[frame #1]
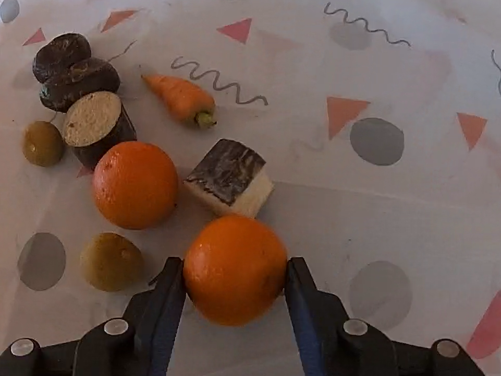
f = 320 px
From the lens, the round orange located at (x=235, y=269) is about 10 centimeters away.
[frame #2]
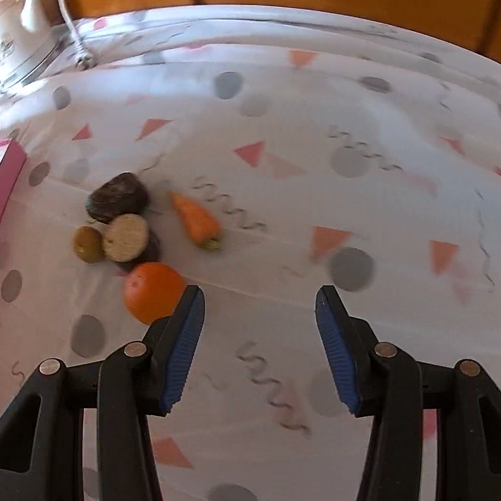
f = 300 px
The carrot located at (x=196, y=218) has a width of 2 centimeters.
